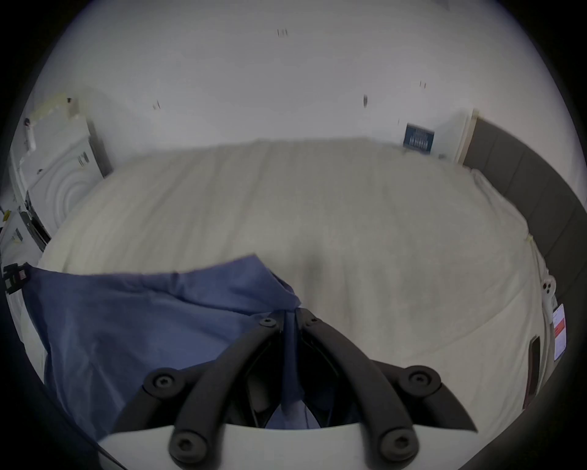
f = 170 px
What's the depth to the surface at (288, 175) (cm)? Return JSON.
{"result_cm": 37}
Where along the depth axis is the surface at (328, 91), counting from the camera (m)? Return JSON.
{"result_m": 0.53}
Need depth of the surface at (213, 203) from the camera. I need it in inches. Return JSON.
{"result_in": 12}
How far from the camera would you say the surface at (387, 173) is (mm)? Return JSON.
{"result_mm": 392}
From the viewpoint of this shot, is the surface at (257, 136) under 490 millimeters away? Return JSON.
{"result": false}
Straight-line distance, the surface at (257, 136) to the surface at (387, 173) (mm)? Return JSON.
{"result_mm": 562}
